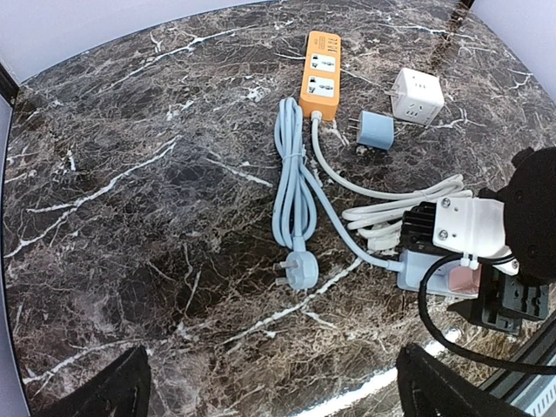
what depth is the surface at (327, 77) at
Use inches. 14.4 inches.
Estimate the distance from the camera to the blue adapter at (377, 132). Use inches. 13.4 inches.
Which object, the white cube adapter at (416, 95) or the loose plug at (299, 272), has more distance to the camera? The white cube adapter.
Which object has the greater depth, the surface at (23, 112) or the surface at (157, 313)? The surface at (23, 112).
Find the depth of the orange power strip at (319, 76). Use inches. 14.4 inches.
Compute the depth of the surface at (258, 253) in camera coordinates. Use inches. 12.0 inches.
